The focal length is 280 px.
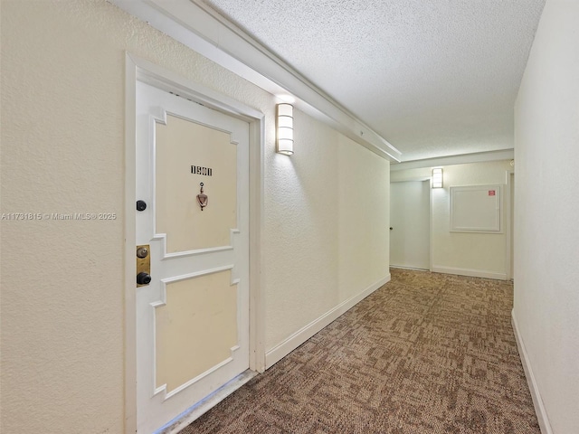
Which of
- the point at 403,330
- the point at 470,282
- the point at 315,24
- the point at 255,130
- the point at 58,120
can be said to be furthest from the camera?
the point at 470,282

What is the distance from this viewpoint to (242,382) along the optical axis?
204 centimetres

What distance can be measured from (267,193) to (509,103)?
2.72 metres

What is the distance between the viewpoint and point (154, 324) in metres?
1.56

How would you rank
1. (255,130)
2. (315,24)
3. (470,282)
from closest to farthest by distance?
(315,24) → (255,130) → (470,282)

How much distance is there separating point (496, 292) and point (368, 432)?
3888 millimetres

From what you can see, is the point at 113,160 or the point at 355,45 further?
the point at 355,45

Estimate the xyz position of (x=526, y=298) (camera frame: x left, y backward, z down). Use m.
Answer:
(-1.88, -2.20, 0.65)

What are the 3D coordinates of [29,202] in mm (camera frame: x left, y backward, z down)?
(989, -1061, -53)

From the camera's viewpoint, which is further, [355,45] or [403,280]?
[403,280]

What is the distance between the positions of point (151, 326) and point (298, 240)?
4.64 feet

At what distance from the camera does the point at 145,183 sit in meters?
1.51

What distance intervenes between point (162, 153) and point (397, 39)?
1.66 m

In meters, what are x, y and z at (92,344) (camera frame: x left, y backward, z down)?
(0.87, -1.24, 0.57)

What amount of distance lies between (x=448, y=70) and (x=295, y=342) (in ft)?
8.65

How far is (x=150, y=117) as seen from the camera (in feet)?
4.99

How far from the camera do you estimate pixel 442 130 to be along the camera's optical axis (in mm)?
3777

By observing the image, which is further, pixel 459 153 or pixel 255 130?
pixel 459 153

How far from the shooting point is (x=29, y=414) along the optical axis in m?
1.06

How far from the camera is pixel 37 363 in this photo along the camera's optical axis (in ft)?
3.55

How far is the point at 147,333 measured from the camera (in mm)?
1529

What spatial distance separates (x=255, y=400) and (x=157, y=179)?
5.06ft

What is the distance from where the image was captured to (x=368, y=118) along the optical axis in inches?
133
